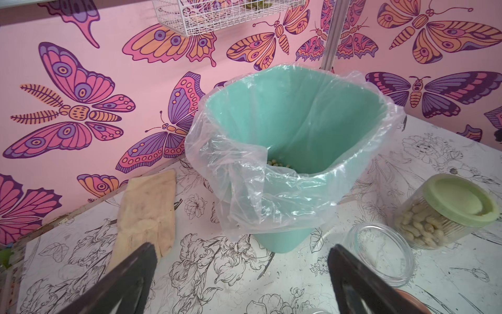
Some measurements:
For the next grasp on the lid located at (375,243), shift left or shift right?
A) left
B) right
B
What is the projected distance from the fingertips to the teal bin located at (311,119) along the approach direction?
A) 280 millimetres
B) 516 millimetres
A
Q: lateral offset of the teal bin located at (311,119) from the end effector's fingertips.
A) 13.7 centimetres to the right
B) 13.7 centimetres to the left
A
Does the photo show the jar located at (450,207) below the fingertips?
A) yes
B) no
B
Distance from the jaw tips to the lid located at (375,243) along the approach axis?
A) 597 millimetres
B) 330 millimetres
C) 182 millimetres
C
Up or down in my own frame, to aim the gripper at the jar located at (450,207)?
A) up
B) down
B
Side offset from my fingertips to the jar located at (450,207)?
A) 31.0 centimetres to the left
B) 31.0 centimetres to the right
B
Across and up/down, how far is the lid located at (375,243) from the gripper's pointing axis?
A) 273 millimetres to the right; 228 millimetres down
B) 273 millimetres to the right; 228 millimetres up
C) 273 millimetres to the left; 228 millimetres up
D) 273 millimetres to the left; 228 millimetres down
A
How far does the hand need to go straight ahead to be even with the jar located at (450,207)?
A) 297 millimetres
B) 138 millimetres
B
